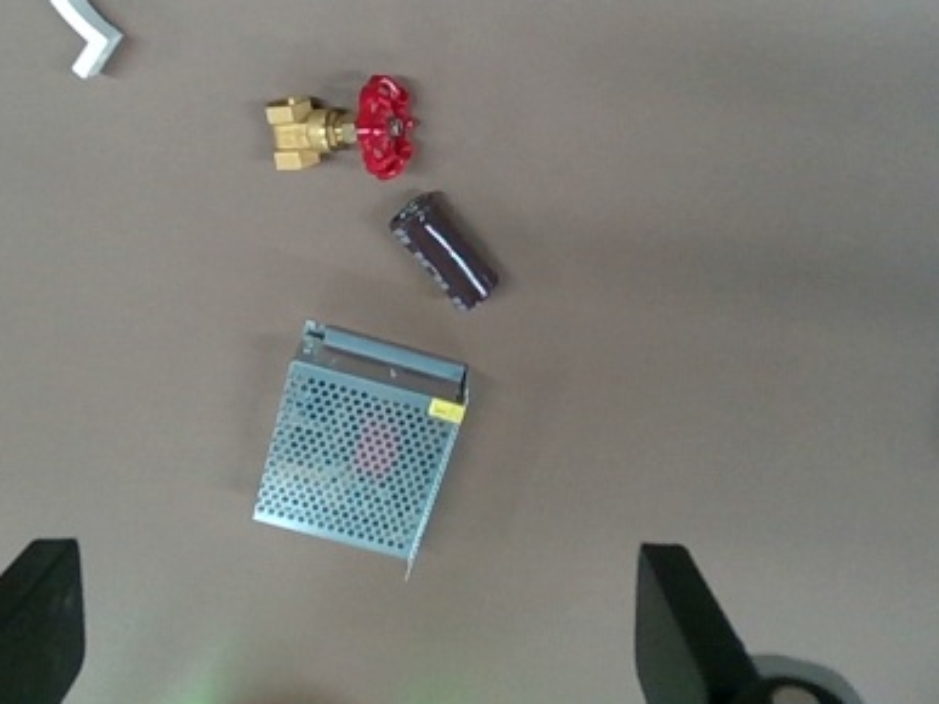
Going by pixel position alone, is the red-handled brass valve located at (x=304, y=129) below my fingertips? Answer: no
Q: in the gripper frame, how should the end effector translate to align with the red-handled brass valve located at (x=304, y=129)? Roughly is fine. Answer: 5 centimetres left, 9 centimetres up
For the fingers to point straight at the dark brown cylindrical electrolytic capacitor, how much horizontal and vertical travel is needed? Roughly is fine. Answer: 1 centimetre right, 4 centimetres up
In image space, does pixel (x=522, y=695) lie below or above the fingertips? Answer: below
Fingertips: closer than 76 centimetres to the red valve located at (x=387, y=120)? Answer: yes
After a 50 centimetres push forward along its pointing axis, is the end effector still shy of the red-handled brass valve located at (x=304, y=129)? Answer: no
